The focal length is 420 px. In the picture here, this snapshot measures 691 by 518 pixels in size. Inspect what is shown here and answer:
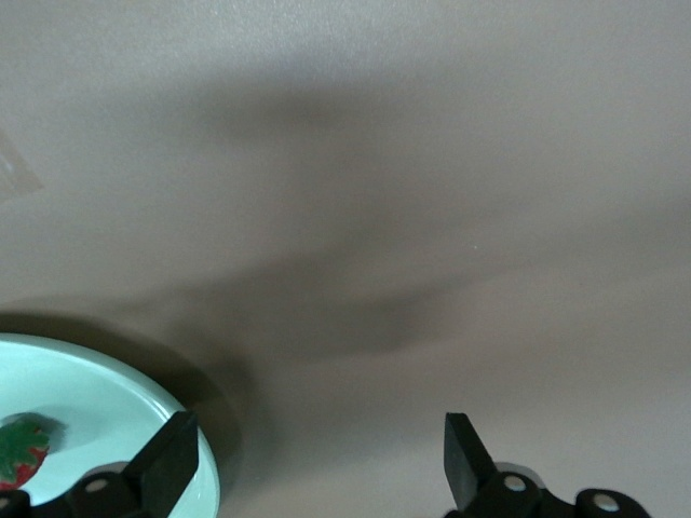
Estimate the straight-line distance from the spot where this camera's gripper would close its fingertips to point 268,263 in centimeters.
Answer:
8.0

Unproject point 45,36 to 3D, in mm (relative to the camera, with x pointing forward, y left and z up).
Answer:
(156, 114, 86)

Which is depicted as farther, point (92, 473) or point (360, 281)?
point (360, 281)

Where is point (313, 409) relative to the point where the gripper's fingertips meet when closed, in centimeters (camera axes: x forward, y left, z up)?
(8.2, 1.0, -2.4)

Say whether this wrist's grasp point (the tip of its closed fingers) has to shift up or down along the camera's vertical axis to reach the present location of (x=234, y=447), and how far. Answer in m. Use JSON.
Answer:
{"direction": "down", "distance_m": 0.049}

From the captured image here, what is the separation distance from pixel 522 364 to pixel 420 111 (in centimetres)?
16.1

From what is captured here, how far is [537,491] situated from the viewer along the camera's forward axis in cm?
10.1

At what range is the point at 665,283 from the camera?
237 mm

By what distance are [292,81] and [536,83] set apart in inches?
4.20

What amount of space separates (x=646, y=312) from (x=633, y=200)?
0.075m

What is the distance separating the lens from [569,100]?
188 mm

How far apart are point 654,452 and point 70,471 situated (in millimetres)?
386

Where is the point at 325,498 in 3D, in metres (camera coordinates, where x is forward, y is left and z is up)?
(0.280, 0.016, -0.158)

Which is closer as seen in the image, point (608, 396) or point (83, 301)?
point (83, 301)

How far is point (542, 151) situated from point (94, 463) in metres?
0.296

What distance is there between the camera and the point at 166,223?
0.191 metres

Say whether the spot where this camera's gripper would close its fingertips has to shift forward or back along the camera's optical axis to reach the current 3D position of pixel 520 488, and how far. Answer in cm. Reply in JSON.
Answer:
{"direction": "back", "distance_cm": 6.3}

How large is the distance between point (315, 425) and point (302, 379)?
37 millimetres

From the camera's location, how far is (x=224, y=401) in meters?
0.236

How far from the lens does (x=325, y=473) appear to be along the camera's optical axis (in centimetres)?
27.0

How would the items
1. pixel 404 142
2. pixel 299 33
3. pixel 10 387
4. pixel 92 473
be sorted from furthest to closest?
pixel 10 387
pixel 404 142
pixel 299 33
pixel 92 473

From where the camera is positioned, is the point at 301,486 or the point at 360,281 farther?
the point at 301,486

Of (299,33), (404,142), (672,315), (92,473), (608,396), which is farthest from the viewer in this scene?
(608,396)

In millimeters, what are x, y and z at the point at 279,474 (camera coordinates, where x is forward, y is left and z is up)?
(265, 45, -134)

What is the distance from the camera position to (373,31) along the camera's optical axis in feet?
0.550

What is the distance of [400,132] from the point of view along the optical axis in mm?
186

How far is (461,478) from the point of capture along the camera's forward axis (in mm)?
127
